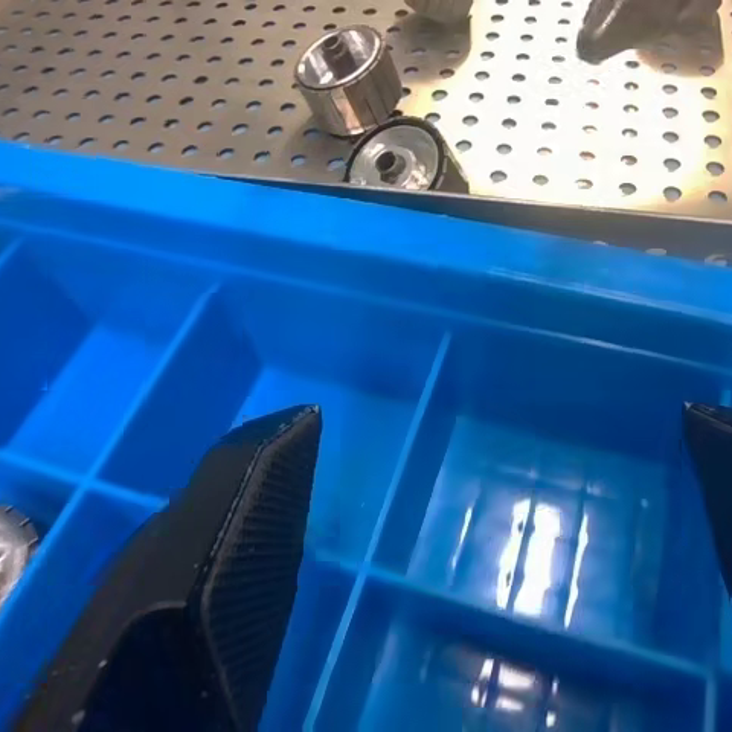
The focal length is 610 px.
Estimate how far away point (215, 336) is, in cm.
14.9
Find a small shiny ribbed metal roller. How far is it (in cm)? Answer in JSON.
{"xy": [348, 77], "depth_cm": 23.3}
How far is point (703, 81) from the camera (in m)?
0.251
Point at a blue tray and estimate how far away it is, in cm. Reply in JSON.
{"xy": [510, 572], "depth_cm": 14.6}
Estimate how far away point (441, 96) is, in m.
0.263
